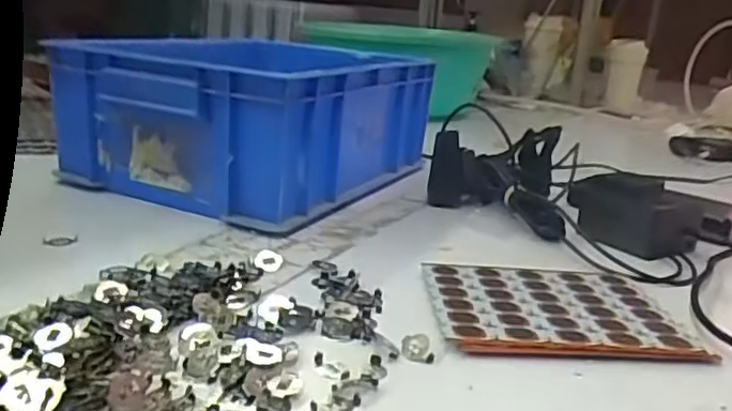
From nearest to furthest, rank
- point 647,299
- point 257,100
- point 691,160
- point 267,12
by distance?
point 647,299
point 257,100
point 691,160
point 267,12

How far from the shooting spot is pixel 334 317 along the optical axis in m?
0.39

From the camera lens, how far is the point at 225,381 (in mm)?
319

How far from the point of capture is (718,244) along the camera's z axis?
544 mm

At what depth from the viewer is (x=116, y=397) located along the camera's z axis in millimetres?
292

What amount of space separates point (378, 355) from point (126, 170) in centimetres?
32.8

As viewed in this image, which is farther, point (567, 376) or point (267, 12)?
point (267, 12)

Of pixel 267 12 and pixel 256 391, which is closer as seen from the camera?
pixel 256 391

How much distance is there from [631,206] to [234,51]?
1.560ft

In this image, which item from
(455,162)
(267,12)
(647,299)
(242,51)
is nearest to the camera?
(647,299)

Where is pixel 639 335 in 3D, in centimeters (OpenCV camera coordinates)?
(16.0, 7.6, 38.6)

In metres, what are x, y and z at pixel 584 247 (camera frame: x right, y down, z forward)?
(0.173, 0.033, 0.520)

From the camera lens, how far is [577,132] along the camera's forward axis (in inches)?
49.20

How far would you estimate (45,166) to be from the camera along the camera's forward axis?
2.031 ft

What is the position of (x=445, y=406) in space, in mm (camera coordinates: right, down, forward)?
(38, 96, 315)

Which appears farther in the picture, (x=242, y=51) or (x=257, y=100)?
(x=242, y=51)

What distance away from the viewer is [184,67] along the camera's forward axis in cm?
50.5

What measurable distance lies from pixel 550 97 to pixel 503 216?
99.2 centimetres

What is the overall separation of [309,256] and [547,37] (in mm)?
1200

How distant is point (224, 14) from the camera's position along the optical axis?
136.2 centimetres

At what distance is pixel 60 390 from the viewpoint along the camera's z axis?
28.6cm

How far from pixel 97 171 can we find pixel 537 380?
42.4cm

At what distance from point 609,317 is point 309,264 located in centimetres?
20.1
